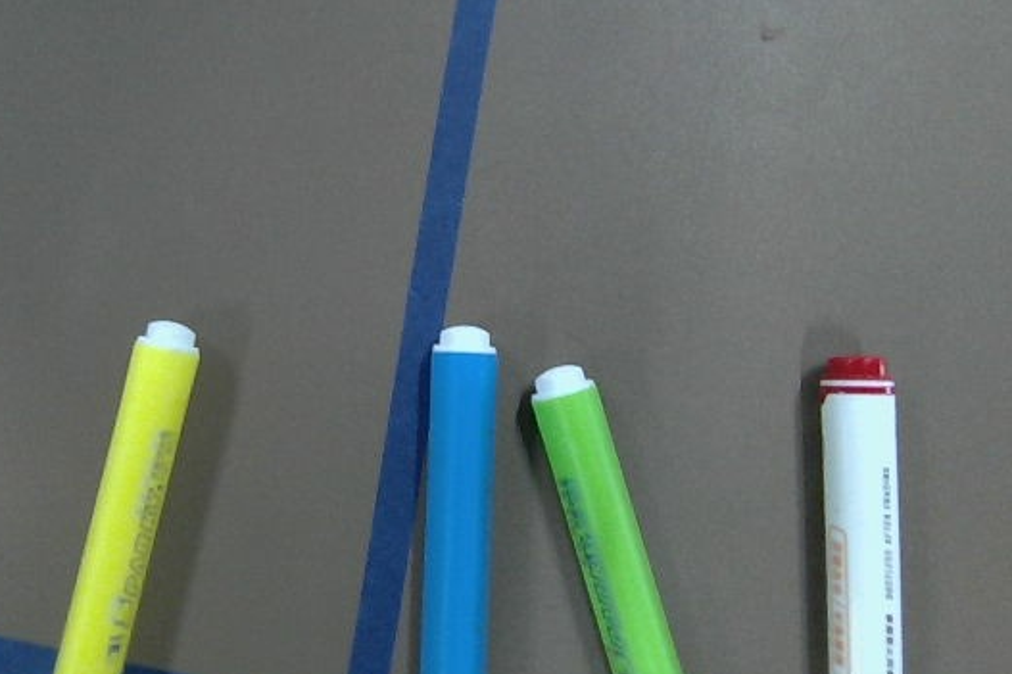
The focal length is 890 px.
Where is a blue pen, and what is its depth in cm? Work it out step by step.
Position in the image: (461, 385)
Endpoints: (424, 544), (487, 546)
Apparent size = √((487 − 424)² + (546 − 544)²) = 63 px
Real size ≈ 1.4 cm
Distance from the camera = focal length × real size / apparent size = 890 × 1.4 / 63 = 19.8 cm
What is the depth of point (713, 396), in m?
0.217
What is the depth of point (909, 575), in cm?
21.0
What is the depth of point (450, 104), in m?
0.227
